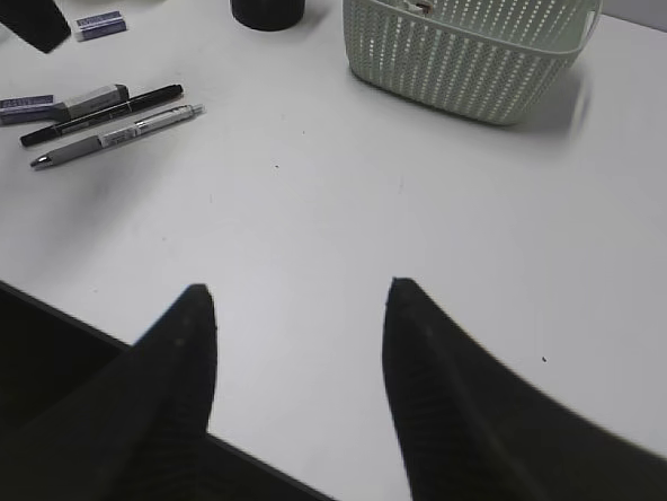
Per the end effector's camera, does it need to go up or down to point at the basket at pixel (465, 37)?
[A] down
[B] up
[B]

How far off are the gripper fingertips from the pen at pixel (152, 123)?
[A] 0.379 m
[B] 0.815 m
[C] 0.176 m
[D] 1.752 m
[A]

How far in front of the end effector tip, along its axis, is the eraser at pixel (27, 108)?
[A] 0.360 m
[B] 0.184 m
[A]

how far sideways is the eraser at pixel (27, 108) from the tool tip
[A] left by 0.221 m
[B] right by 0.221 m
[A]

how far sideways is the basket from the tool tip
[A] right by 0.132 m
[B] left by 0.132 m
[A]

